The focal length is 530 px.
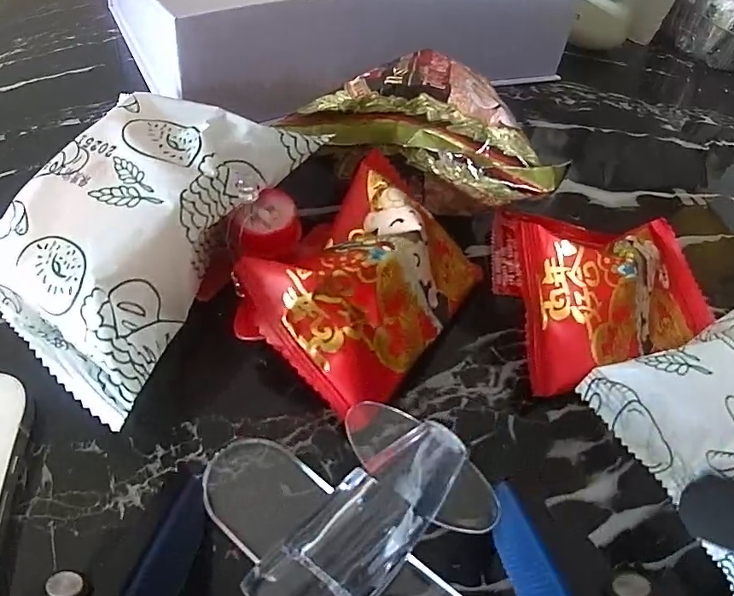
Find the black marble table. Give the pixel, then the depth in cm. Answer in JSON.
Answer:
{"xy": [664, 202], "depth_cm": 22.6}

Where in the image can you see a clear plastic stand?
(366, 544)

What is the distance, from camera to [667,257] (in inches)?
6.74

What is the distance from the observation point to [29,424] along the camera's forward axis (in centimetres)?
12.2

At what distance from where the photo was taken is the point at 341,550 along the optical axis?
0.331 feet

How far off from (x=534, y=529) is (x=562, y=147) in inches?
7.91

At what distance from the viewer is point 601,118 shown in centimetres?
26.8

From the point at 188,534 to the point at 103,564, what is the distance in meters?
0.027

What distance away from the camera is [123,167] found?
12.6 cm

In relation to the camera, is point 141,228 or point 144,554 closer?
point 144,554

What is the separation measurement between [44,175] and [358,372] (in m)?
0.104

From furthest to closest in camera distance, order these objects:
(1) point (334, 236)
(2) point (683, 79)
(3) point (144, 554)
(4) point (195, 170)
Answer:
(2) point (683, 79)
(1) point (334, 236)
(4) point (195, 170)
(3) point (144, 554)

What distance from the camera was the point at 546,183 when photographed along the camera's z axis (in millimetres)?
150

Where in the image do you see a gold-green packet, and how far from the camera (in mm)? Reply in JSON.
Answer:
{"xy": [435, 126], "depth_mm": 164}

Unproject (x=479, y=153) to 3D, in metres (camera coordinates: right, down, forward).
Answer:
(0.036, -0.047, 0.161)

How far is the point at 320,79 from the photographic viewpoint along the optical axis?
212mm

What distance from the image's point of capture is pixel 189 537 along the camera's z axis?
0.323 feet

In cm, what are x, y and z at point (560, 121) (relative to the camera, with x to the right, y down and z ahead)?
(10.3, -9.5, 25.6)

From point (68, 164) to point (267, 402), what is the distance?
89 mm

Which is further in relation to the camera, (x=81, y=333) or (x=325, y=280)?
(x=325, y=280)
